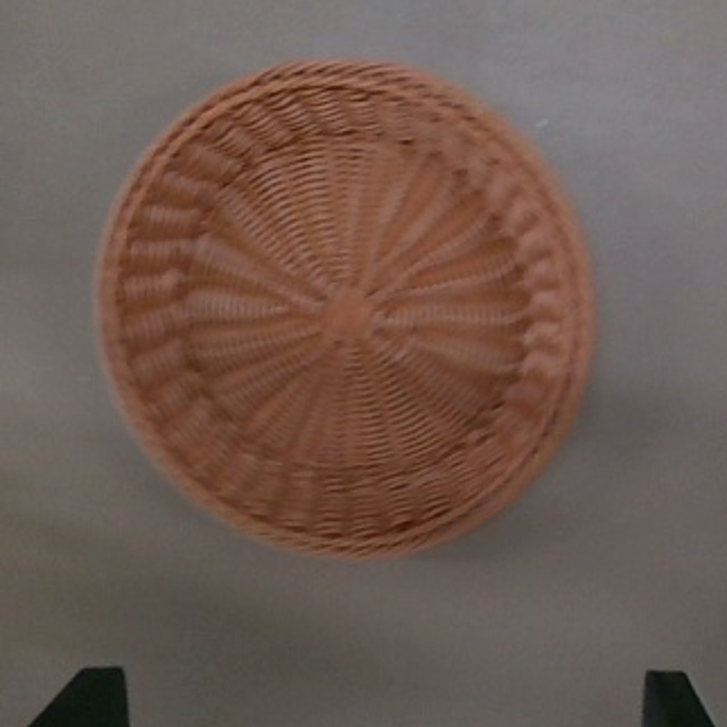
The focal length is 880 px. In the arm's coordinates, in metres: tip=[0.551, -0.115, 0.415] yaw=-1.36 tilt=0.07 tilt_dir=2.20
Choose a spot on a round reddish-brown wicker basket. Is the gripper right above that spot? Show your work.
Round reddish-brown wicker basket: pixel (348, 290)
Going straight down, the gripper lands at: (475, 363)
Gap right in the image: about -0.080 m
Gap up in the image: about 0.047 m
Image right, in the arm's axes = (cos(yaw), sin(yaw)) = (cos(-1.36), sin(-1.36)) = (0.209, -0.978)
Image up, in the arm's axes = (-sin(yaw), cos(yaw)) = (0.978, 0.209)
Move = gap right * image right + gap up * image up = -0.080 * (0.209, -0.978) + 0.047 * (0.978, 0.209) = (0.029, 0.088) m
New position = tip + move = (0.551, -0.115) + (0.029, 0.088) = (0.580, -0.027) m
Length of the move = sqrt(0.029^2 + 0.088^2) = 0.093 m
Lined up (within 0.02 m)? 0.093 >= 0.02, so no
